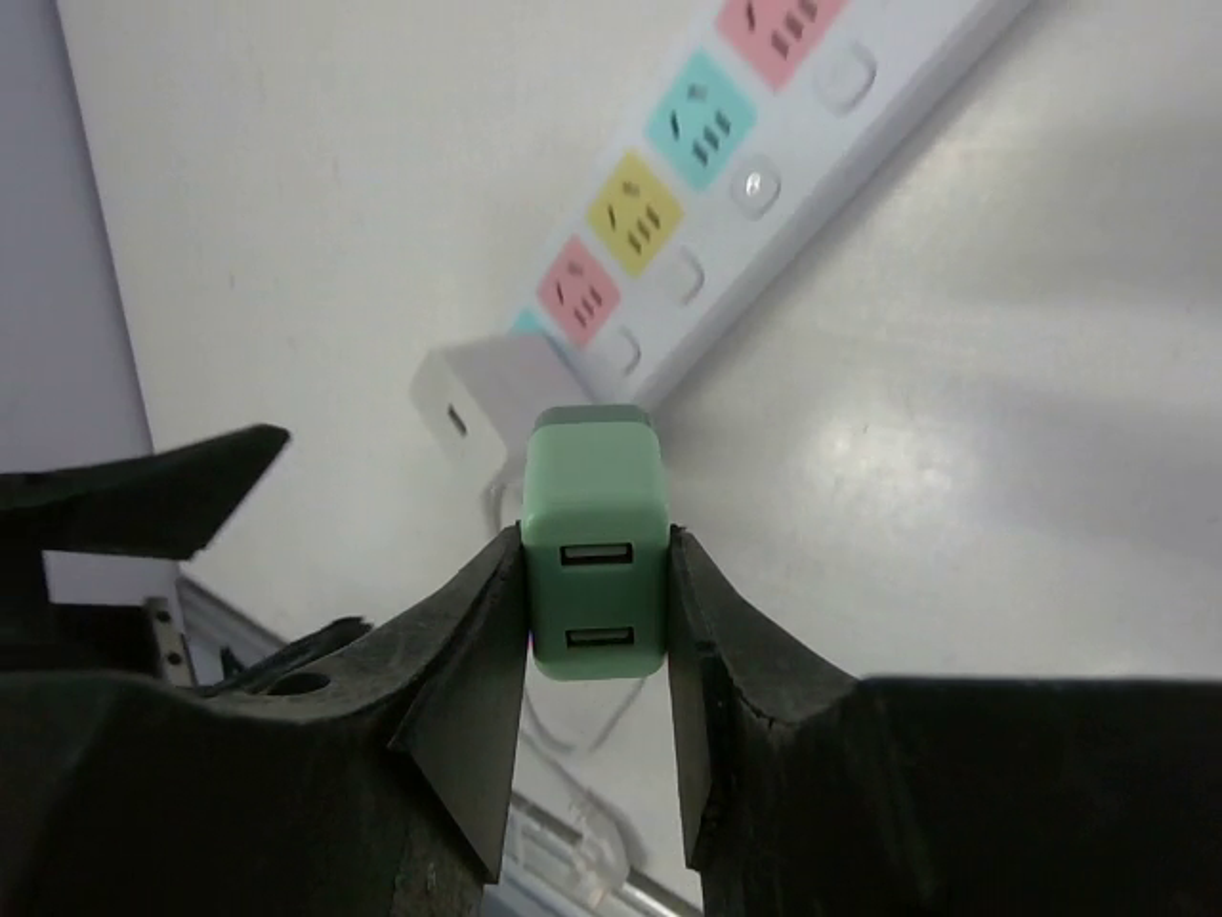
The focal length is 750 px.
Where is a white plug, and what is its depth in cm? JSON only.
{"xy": [482, 392], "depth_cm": 28.3}
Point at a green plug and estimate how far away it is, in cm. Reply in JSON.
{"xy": [596, 520], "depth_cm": 13.0}
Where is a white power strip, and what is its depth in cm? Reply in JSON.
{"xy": [783, 100], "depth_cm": 23.3}
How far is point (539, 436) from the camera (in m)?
0.150
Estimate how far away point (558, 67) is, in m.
0.319
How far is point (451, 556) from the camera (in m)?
0.465
